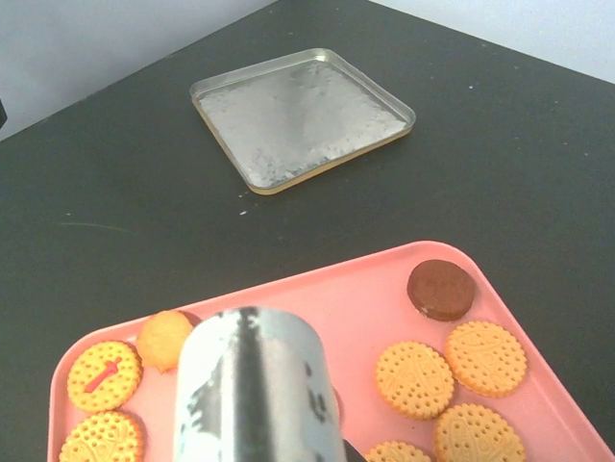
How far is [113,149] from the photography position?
41.7cm

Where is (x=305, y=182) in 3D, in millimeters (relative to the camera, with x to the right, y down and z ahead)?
(-3, -45, 387)

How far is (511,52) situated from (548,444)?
0.450 meters

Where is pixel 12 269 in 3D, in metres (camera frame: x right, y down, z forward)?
(-0.248, 0.033, 0.323)

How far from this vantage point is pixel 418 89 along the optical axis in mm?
479

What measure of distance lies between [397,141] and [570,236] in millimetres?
168

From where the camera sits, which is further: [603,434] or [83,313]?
[83,313]

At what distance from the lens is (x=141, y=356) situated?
268mm

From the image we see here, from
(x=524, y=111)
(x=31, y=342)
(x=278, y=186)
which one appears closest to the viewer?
(x=31, y=342)

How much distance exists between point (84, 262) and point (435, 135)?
1.147ft

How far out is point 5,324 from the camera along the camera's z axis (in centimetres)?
29.2

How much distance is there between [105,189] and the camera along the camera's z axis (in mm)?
382

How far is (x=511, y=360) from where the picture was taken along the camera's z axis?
0.273 meters

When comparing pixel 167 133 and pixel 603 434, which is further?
pixel 167 133

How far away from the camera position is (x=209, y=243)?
34.2 centimetres

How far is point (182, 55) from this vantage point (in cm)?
53.7

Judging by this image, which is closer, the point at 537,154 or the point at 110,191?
the point at 110,191

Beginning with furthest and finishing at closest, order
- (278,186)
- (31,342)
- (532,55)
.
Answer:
(532,55) → (278,186) → (31,342)

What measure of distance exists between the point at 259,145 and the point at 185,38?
1.039 ft

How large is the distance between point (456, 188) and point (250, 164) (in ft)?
0.617

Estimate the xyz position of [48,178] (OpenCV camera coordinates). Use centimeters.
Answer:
(-26.0, -5.3, 39.1)

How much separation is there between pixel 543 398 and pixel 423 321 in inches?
3.17

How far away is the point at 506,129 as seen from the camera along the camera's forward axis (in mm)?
434
